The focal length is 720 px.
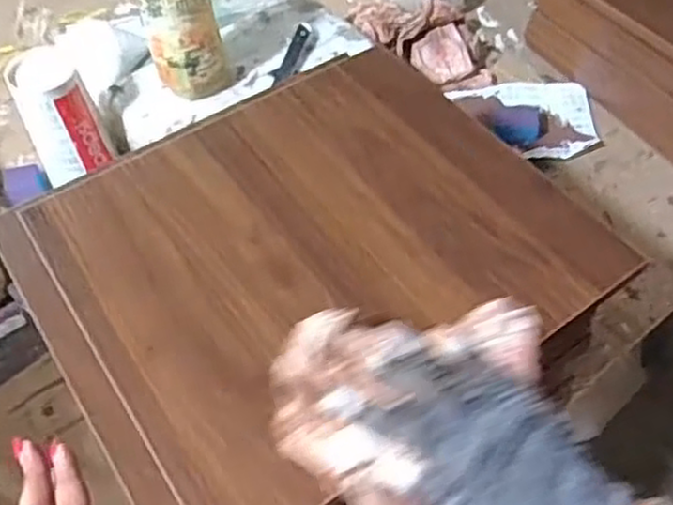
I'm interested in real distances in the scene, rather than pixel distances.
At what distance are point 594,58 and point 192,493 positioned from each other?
70.7cm

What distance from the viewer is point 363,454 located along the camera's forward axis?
0.40 meters

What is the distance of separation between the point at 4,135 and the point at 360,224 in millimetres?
585

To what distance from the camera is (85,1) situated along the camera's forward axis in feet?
3.47

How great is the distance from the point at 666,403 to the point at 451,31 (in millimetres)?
1008

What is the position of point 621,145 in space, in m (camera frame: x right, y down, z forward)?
(0.355, -0.133, 0.853)

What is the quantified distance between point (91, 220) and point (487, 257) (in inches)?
11.39

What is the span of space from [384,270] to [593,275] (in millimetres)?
144

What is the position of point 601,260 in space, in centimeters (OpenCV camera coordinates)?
(18.6, 0.6, 48.6)

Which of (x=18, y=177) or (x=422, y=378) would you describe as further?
(x=18, y=177)

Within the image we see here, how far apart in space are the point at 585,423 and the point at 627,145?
70.0cm

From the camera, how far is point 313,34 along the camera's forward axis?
2.757 ft

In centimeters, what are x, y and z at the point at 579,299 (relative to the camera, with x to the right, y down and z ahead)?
(16.2, 3.2, 46.4)

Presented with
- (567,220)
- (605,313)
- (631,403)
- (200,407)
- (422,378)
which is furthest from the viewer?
(631,403)

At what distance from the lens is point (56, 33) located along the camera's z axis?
959 millimetres

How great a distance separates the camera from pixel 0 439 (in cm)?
69.0

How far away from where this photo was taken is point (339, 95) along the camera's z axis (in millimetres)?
616

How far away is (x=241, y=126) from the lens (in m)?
0.60

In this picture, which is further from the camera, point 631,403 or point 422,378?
point 631,403

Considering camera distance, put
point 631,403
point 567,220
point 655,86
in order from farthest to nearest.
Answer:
point 631,403 → point 655,86 → point 567,220

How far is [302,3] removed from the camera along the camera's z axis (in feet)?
2.90

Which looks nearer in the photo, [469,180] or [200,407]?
[200,407]

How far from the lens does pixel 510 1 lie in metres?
1.05
